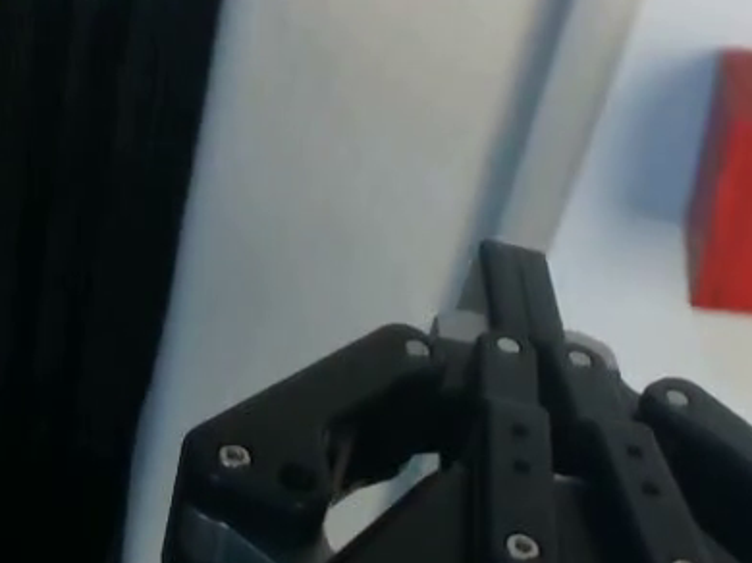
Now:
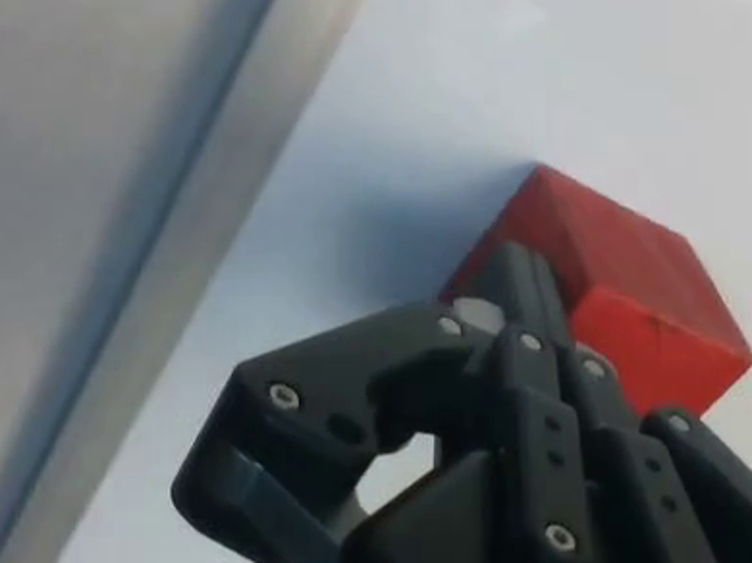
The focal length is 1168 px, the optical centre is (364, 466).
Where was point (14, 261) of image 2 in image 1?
[409, 213]
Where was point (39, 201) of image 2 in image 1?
[425, 158]
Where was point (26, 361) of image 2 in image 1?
[422, 304]
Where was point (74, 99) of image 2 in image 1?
[447, 65]
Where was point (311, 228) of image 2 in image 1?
[649, 151]
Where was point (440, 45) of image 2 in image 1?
out of view
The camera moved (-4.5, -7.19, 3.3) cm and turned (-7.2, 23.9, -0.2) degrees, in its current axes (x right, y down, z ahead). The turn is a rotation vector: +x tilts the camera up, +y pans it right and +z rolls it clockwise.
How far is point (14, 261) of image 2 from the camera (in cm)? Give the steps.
Match in image 1: (409, 213)
Lens distortion: small
With the camera's turn undone = (409, 213) rotated by (7.2, -23.9, 0.2) degrees = (-108, 25)
Parallax in y = 25 - 261 = -236 px
Pixels from centre = 25 - 466 = -441 px
Depth = (focal length * move down - pixels from centre * move ahead) / parallax = (1168 * (-7.19) - (-441) * 3.3) / (-236) = (-8397.92 - (-1455.3)) / (-236) = -6942.62 / (-236) = 29.4 cm
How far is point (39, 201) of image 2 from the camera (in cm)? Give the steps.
Match in image 1: (425, 158)
Lens distortion: small
With the camera's turn undone = (425, 158) rotated by (7.2, -23.9, 0.2) degrees = (-90, -36)
Parallax in y = -36 - 201 = -237 px
Pixels from centre = -36 - 466 = -502 px
Depth = (focal length * move down - pixels from centre * move ahead) / parallax = (1168 * (-7.19) - (-502) * 3.3) / (-237) = (-8397.92 - (-1656.6)) / (-237) = -6741.32 / (-237) = 28.4 cm
